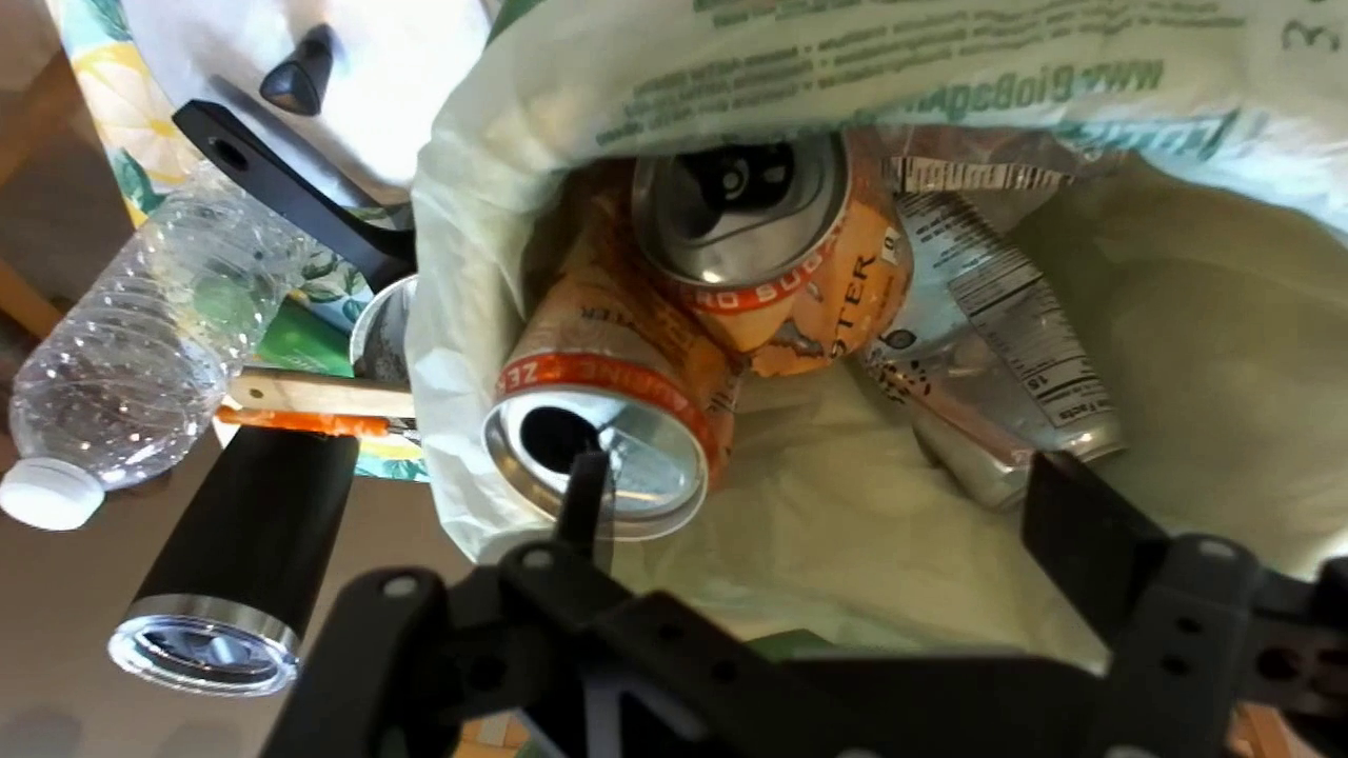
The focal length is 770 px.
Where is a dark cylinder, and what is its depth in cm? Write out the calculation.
Pixel: (213, 627)
Endpoints: (192, 690), (270, 430)
Apparent span = √((270 − 192)² + (690 − 430)²) = 271 px
Actual span ≈ 15.0 cm
Depth = focal length × actual span ÷ apparent span = 770 × 15.0 ÷ 271 = 42.6 cm
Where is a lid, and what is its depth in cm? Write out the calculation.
Pixel: (48, 487)
Endpoints: (39, 527), (61, 461)
Apparent span = √((61 − 39)² + (527 − 461)²) = 70 px
Actual span ≈ 2.5 cm
Depth = focal length × actual span ÷ apparent span = 770 × 2.5 ÷ 70 = 27.5 cm
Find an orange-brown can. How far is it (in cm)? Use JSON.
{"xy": [619, 380], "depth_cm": 15.8}
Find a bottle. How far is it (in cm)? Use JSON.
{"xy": [133, 366], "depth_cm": 30.7}
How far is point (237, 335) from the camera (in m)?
0.343
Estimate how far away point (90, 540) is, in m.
1.352
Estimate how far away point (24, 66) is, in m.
1.120
